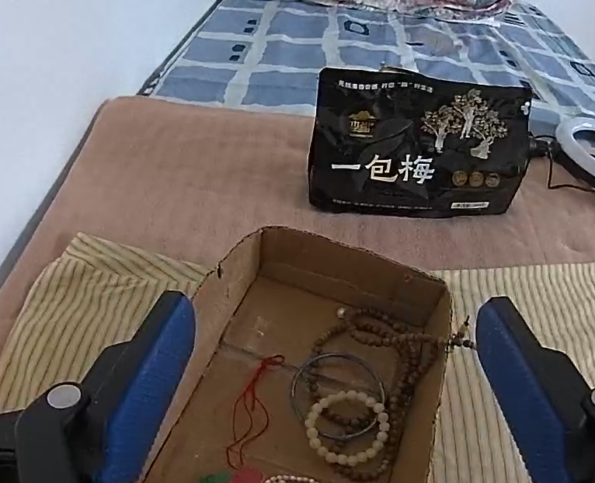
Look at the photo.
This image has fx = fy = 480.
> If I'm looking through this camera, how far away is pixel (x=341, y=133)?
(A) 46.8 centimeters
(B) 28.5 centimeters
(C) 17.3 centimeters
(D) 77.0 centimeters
A
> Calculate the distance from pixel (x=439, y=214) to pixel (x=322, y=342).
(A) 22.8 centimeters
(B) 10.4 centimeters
A
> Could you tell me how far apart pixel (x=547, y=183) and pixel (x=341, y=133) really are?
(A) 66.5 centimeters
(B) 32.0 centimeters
B
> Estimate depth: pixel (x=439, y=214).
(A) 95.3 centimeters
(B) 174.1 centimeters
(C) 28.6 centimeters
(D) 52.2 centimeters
D
